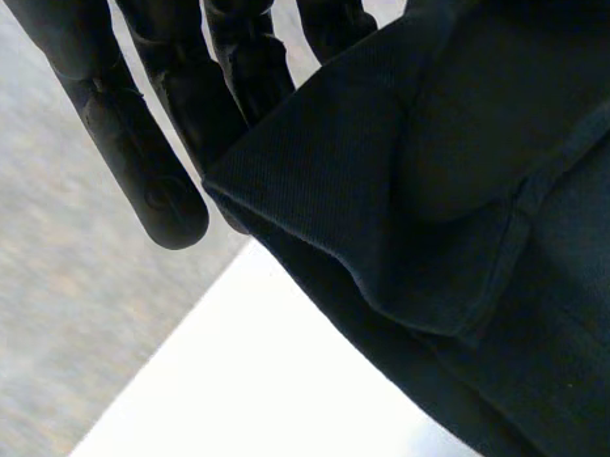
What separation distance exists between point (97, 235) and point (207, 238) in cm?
13.9

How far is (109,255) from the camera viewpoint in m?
0.638

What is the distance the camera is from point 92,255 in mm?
628

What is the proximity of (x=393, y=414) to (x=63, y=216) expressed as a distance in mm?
434

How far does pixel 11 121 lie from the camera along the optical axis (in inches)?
22.15

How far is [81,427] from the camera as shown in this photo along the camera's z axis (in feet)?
2.162

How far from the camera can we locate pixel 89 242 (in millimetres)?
624

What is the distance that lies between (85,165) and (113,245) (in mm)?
102

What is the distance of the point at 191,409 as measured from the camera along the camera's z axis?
0.571 meters

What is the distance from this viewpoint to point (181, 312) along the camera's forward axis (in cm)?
69.6

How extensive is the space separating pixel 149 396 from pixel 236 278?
0.596 ft

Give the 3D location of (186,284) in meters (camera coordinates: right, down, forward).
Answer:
(-0.159, 0.076, 0.692)

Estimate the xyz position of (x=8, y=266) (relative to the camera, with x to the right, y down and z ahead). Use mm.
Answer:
(-339, 43, 588)

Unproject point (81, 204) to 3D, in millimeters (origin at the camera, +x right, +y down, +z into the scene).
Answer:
(-264, -28, 612)

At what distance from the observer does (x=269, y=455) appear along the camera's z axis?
0.470 m

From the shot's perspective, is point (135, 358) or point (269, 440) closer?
point (269, 440)

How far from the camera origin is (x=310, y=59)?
71.8 centimetres

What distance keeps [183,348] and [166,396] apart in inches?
2.55

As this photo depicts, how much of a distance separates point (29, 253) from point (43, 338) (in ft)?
0.351
